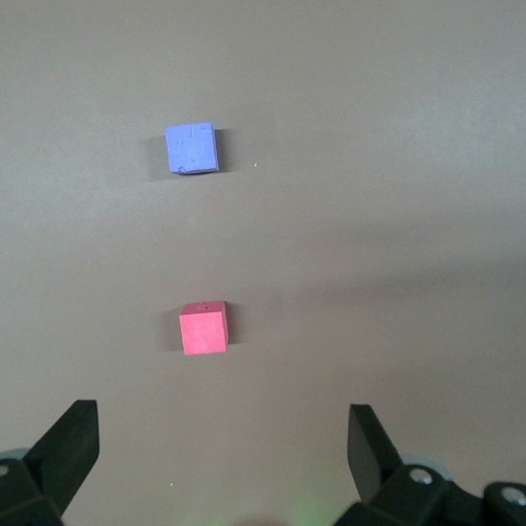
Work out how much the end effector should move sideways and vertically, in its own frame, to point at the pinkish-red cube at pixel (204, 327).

left: 0.055 m, down: 0.058 m

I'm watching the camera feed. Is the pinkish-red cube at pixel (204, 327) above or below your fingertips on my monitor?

above

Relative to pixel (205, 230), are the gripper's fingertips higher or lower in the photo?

lower

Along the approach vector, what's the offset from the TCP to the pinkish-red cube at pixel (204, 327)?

0.424 m

